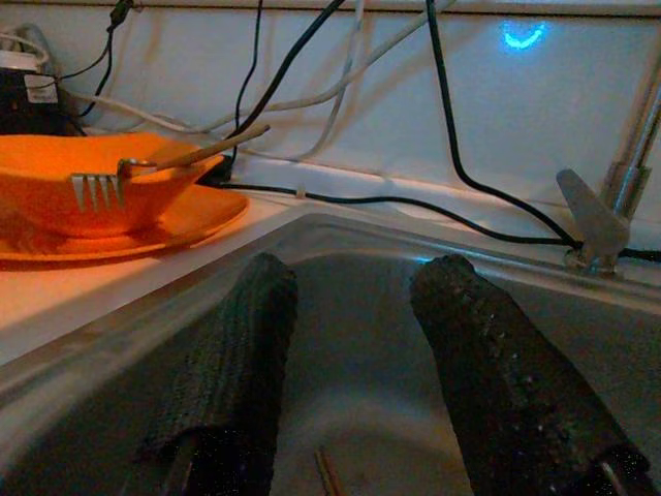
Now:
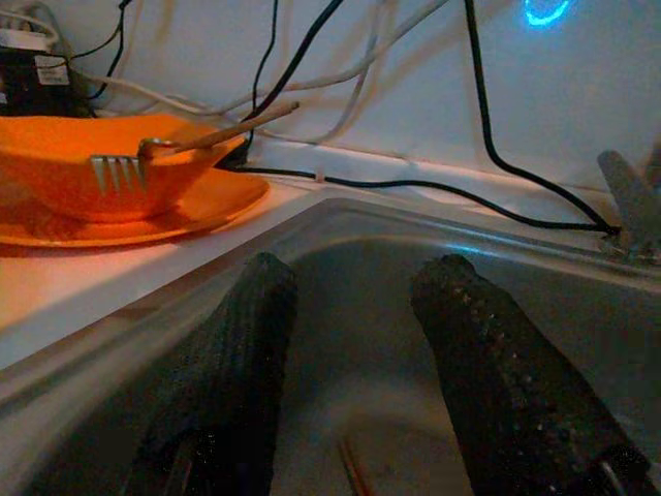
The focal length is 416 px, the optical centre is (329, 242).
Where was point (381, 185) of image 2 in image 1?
[359, 201]
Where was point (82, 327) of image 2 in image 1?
[58, 336]
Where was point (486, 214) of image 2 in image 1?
[458, 229]
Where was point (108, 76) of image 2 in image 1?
[97, 96]
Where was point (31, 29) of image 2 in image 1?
[22, 49]
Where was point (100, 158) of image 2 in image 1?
[80, 176]
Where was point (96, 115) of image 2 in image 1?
[84, 133]
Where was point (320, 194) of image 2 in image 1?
[300, 210]
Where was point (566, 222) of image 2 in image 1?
[533, 237]
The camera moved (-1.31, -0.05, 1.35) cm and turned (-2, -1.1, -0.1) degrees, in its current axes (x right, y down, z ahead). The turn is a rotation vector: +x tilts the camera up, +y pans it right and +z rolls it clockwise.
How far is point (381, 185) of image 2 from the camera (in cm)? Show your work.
In image 1: (359, 201)
Lens distortion: small
Corrected for the turn = (359, 201) rotated by (2, 1.1, 0.1) degrees = (367, 186)
Disparity in x = 367 − 381 = -14 px
Pixels from centre = 367 − 329 = 38 px
Depth = (focal length × move right − pixels from centre × move ahead) / disparity = (416 × (-1.31) − 38 × 1.35) / (-14) = (-544.96 − 51.3) / (-14) = -596.26 / (-14) = 42.6 cm
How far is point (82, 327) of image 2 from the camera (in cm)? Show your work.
In image 1: (58, 336)
Lens distortion: small
Corrected for the turn = (58, 336) rotated by (2, 1.1, 0.1) degrees = (71, 319)
Disparity in x = 71 − 82 = -11 px
Pixels from centre = 71 − 329 = -258 px
Depth = (focal length × move right − pixels from centre × move ahead) / disparity = (416 × (-1.31) − (-258) × 1.35) / (-11) = (-544.96 − (-348.3)) / (-11) = -196.66 / (-11) = 17.9 cm
